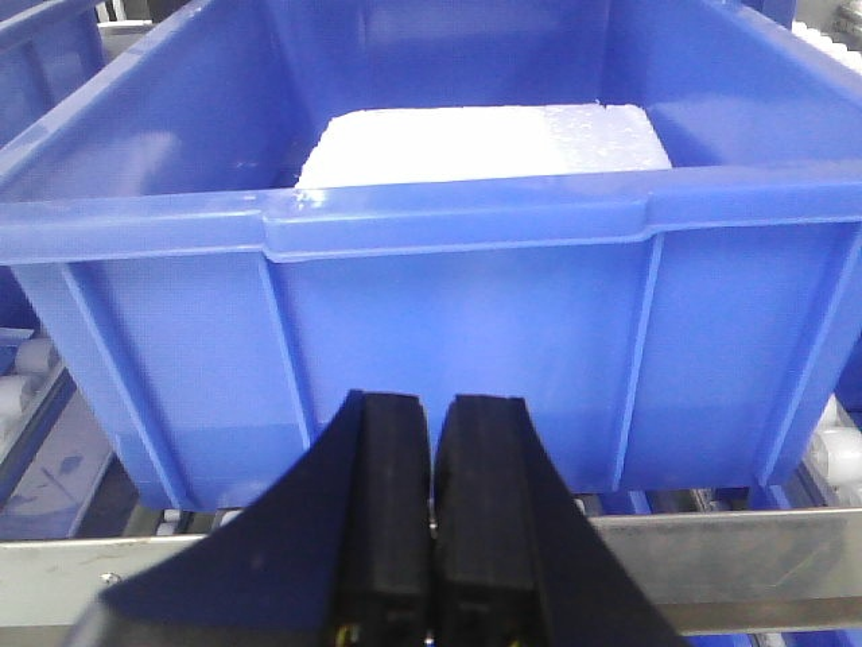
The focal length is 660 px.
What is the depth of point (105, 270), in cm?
23.8
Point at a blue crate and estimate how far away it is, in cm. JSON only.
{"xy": [445, 258], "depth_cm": 23.6}
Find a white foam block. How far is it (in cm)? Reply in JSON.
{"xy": [485, 142], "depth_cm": 47.8}
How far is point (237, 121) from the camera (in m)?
0.500
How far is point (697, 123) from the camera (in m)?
0.419
